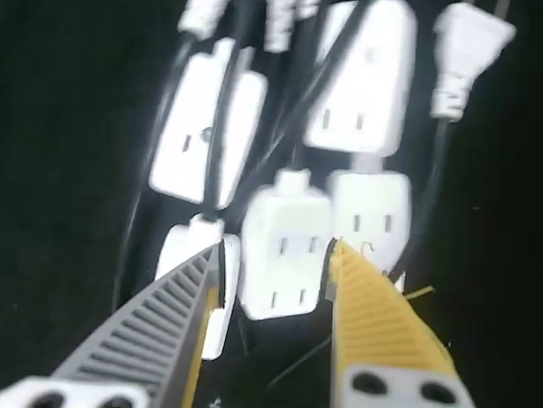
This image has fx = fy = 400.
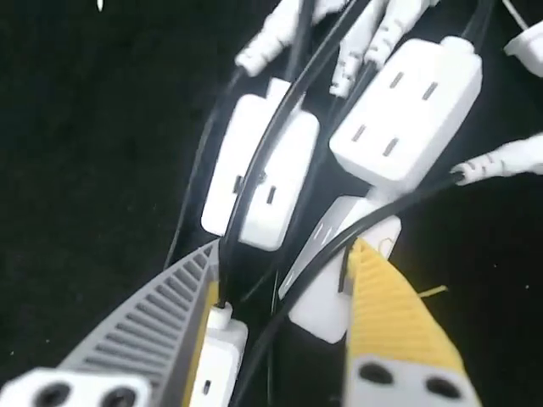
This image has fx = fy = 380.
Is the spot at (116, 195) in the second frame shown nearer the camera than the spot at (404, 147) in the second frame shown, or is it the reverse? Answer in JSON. {"answer": "spot at (404, 147) in the second frame shown"}
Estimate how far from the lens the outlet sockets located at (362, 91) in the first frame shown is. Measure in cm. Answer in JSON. {"answer_cm": 14}
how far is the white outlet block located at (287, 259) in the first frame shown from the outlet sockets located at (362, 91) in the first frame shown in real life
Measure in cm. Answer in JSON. {"answer_cm": 6}
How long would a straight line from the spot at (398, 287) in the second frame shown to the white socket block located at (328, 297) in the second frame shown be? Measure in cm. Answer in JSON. {"answer_cm": 3}
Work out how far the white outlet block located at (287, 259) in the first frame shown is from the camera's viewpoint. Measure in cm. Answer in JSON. {"answer_cm": 14}
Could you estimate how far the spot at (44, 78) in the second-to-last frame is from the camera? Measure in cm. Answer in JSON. {"answer_cm": 15}
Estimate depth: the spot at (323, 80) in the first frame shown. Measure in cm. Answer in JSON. {"answer_cm": 14}
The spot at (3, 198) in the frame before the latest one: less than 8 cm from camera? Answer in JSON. {"answer": false}
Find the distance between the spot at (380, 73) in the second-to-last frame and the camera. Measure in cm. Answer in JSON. {"answer_cm": 14}
